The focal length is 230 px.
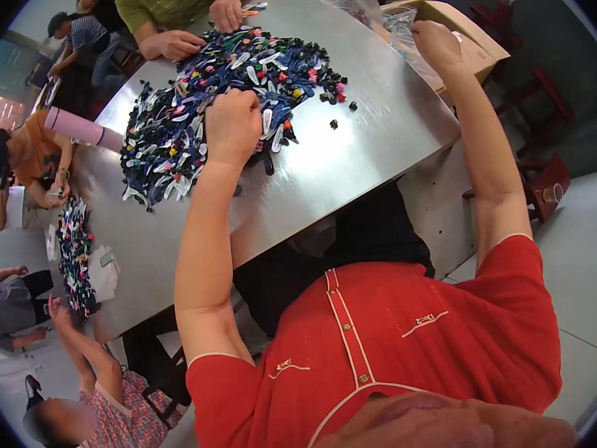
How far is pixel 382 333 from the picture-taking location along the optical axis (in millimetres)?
231

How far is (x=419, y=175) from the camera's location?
1003 millimetres

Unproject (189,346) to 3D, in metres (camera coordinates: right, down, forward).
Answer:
(-0.141, 0.158, 0.242)

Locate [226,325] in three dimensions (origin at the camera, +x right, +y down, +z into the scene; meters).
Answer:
(-0.102, 0.142, 0.288)

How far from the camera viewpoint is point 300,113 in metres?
1.056

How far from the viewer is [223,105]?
0.272 metres

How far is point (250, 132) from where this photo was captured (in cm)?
28.4

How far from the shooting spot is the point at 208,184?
27.4 cm

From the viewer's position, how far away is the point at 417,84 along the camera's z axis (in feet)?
1.049

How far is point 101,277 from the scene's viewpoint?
1.398 ft

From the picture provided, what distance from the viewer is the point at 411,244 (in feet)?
1.470

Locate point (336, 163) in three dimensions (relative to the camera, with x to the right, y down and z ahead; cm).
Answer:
(18.0, -29.0, 106.0)

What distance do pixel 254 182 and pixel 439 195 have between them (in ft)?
3.310

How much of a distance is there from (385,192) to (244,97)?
344mm
